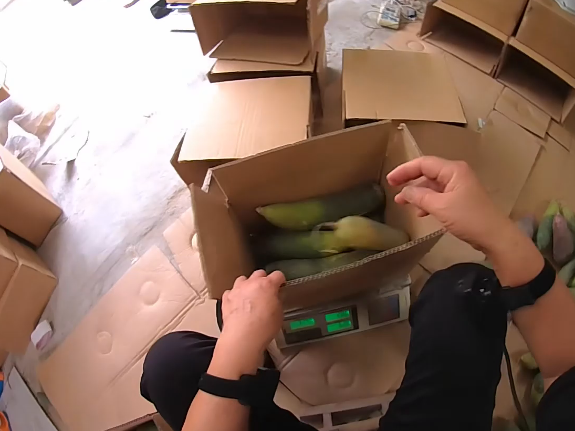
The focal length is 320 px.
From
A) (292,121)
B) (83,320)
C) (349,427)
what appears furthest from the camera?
(83,320)

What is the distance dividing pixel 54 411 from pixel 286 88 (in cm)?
133.7

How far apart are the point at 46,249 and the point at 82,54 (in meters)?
1.347

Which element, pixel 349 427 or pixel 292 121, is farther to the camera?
pixel 292 121

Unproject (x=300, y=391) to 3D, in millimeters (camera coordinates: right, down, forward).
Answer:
(29, 430, 708)

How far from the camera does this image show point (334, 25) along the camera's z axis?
1.329 metres

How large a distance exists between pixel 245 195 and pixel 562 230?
34.29 inches

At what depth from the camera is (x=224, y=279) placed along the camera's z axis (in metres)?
0.461

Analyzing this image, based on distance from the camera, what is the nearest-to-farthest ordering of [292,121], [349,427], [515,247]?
[515,247] < [349,427] < [292,121]

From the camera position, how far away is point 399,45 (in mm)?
1194

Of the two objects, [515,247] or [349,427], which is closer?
[515,247]

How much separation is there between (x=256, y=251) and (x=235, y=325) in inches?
13.19

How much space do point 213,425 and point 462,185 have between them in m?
0.345

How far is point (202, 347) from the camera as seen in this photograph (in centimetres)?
36.0

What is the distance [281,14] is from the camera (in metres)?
0.910

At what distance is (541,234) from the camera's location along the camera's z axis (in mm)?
739

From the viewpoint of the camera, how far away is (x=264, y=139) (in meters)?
0.762

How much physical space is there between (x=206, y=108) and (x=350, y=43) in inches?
26.53

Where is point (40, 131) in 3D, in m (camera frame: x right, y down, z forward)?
(-1.299, -0.440, 1.290)

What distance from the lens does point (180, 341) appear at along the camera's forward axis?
37.0cm

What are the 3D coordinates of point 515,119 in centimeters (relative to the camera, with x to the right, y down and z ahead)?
(85.7, -36.6, 96.3)

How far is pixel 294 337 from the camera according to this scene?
2.438 ft
